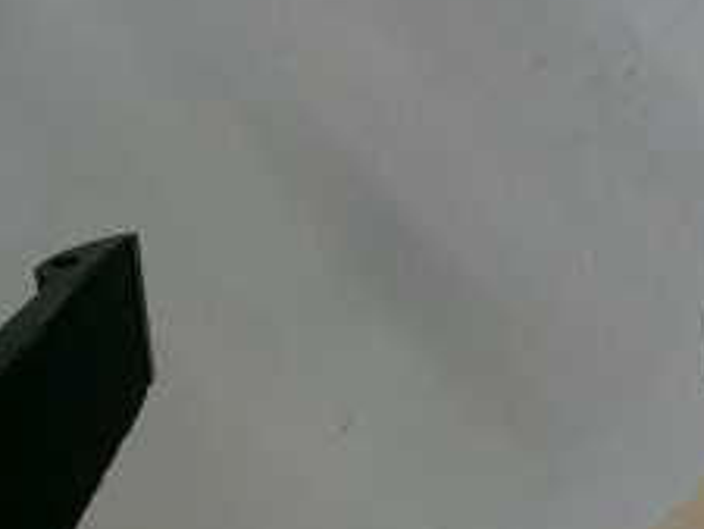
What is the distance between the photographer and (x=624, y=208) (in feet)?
0.700

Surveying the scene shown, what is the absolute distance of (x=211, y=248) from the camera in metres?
0.210

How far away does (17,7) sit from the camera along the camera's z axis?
19.6 cm

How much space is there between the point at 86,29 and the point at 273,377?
0.120 meters

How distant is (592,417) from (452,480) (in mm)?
50

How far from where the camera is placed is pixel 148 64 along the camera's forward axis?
0.658ft

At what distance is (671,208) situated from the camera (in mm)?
214

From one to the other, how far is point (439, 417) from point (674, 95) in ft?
0.413

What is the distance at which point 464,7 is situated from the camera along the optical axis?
0.661 ft

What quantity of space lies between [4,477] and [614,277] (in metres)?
0.192

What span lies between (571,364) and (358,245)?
0.260 feet

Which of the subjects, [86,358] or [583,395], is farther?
[583,395]

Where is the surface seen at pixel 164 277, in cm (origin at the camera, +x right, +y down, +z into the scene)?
(-5.8, 0.4, 21.1)

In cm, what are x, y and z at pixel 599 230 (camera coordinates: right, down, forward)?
(7.8, -1.1, 21.4)

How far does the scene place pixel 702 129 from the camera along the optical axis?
210 millimetres

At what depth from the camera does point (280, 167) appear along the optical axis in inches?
8.14

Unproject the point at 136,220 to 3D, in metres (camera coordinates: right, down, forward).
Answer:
(-0.066, -0.014, 0.208)

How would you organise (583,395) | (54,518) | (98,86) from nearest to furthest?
(54,518)
(98,86)
(583,395)

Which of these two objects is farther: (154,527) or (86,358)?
(154,527)

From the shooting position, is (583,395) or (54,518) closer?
(54,518)

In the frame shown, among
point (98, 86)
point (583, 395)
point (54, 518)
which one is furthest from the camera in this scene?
point (583, 395)

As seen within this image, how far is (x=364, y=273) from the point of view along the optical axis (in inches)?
8.39

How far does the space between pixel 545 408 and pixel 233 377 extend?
101 mm
